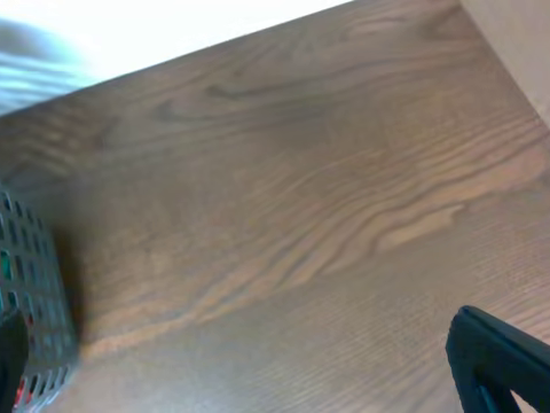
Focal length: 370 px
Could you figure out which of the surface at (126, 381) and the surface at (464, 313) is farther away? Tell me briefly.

Looks like the surface at (126, 381).

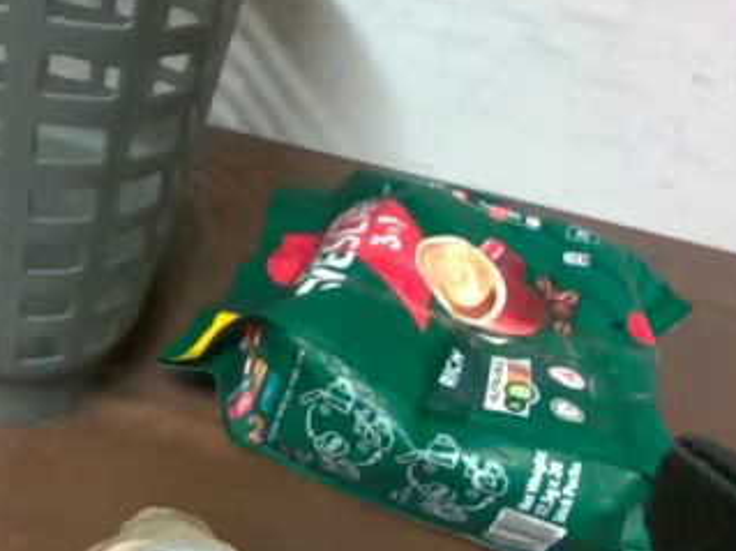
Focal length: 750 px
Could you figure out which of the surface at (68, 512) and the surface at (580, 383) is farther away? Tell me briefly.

Looks like the surface at (580, 383).

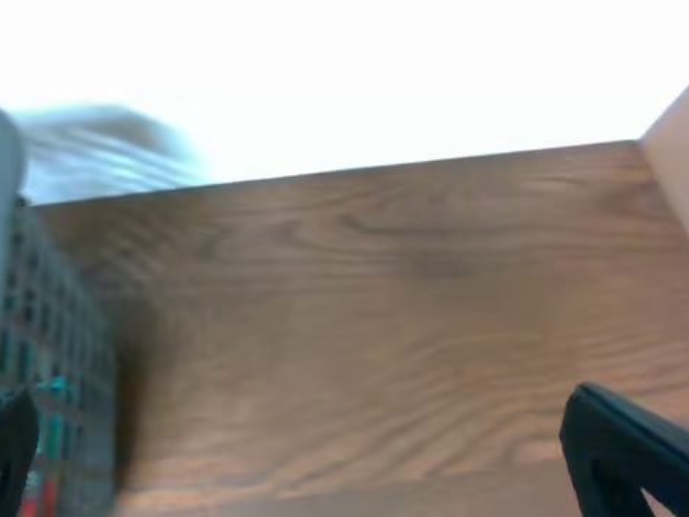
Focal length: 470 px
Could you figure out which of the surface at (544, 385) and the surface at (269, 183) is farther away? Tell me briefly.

Looks like the surface at (269, 183).

